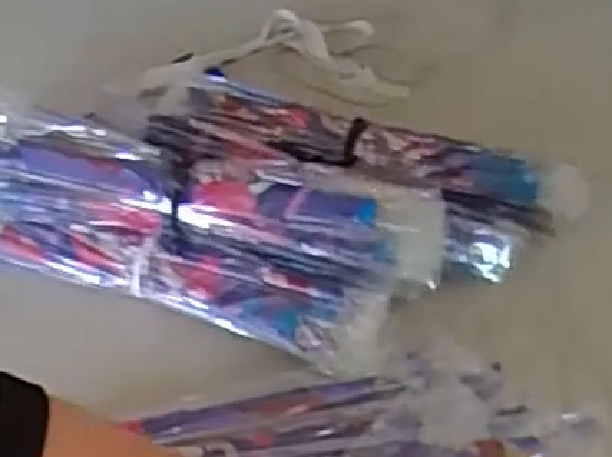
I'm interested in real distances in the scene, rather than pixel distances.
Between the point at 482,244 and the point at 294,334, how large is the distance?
0.293 meters

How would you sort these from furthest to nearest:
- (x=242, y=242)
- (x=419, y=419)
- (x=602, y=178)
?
(x=602, y=178) → (x=242, y=242) → (x=419, y=419)

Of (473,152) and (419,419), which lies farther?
(473,152)

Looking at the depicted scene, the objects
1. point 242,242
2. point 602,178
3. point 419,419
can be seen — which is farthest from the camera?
point 602,178

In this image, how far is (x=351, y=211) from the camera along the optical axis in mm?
1222

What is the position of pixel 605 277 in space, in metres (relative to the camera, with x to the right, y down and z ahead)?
(0.405, 0.066, 1.289)

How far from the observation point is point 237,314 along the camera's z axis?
121.2 centimetres

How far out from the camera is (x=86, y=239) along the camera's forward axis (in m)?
1.284

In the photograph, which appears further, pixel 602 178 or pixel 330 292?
pixel 602 178

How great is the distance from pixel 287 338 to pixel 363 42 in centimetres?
83.0

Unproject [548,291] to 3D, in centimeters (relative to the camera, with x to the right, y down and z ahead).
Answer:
(32.8, 8.5, 128.9)

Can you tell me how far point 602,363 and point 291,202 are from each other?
45.1 centimetres

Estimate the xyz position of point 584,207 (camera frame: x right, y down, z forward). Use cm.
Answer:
(41.1, -3.2, 140.7)

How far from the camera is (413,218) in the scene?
3.995 ft

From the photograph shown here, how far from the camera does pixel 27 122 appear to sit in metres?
1.337

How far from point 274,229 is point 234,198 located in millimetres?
73

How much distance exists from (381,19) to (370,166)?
47.5 cm

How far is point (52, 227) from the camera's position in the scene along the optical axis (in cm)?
129.0

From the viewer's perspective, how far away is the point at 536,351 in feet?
4.098

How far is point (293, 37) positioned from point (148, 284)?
0.679 metres

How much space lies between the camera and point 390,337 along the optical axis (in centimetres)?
120.9

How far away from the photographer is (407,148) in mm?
1461

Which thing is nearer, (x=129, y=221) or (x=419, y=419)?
(x=419, y=419)
